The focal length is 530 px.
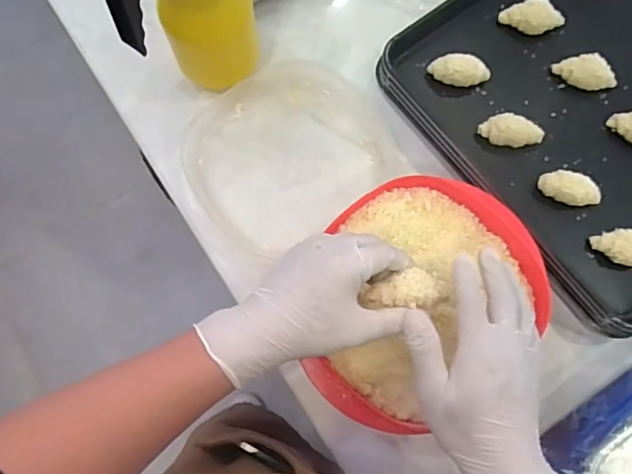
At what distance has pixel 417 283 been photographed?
0.413m

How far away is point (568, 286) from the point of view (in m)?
0.537

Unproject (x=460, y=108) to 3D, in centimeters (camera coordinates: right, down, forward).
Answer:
(16.3, -14.4, 60.1)

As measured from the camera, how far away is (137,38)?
0.470m

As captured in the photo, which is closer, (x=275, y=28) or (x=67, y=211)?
(x=275, y=28)

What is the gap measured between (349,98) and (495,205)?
0.729ft

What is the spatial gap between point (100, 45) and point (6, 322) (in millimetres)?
1212

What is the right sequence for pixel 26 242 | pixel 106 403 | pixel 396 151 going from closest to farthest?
pixel 106 403 < pixel 396 151 < pixel 26 242

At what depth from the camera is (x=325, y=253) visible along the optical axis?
1.320 ft

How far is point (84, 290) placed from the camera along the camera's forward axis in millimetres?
1582

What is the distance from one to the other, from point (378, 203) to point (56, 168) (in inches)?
56.41

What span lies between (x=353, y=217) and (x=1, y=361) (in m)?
1.454

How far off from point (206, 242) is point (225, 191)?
62mm

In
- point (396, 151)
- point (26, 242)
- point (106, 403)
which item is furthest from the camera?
point (26, 242)

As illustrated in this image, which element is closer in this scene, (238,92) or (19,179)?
(238,92)

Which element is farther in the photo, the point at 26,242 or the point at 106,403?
the point at 26,242

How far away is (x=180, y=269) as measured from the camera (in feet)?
5.252

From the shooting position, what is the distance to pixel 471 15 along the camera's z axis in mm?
626

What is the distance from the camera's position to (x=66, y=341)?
1566mm

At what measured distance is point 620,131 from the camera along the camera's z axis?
1.922 feet

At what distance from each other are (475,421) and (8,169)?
1.685 meters

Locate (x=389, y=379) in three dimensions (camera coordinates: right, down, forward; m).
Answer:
(0.066, 0.129, 0.479)

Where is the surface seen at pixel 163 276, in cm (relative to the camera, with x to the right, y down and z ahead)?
(-46.1, 11.9, 159.8)
